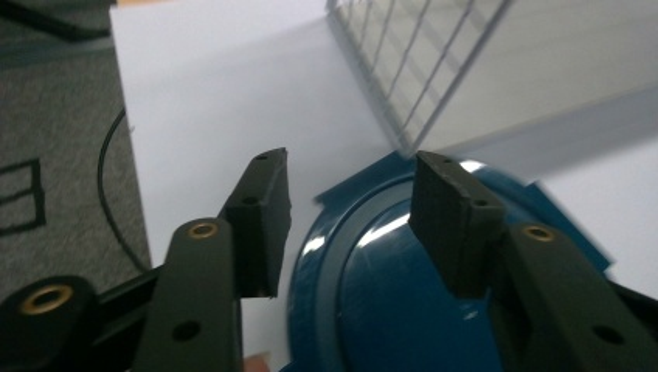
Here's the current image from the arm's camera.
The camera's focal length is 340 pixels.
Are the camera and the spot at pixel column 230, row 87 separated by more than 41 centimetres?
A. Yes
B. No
B. No

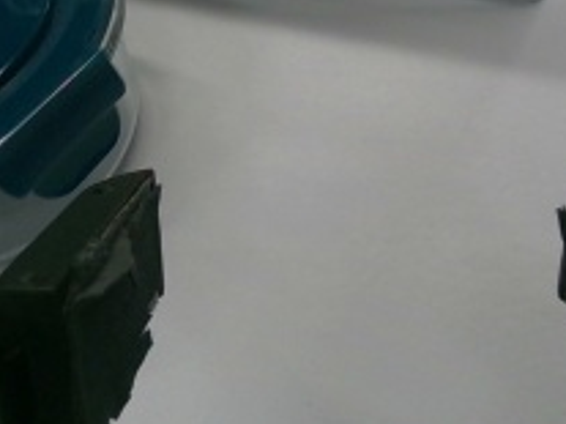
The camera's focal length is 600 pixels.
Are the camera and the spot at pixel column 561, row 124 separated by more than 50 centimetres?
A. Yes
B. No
B. No

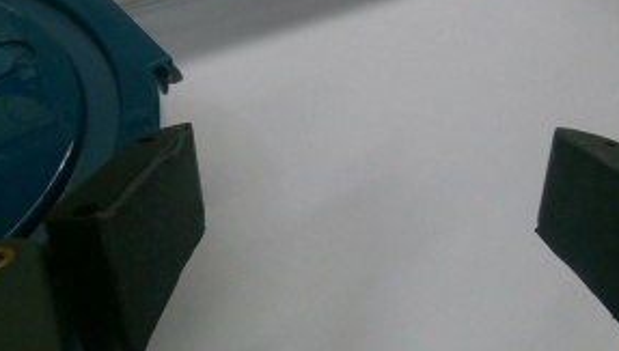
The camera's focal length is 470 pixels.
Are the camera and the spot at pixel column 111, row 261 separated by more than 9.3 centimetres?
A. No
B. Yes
A. No

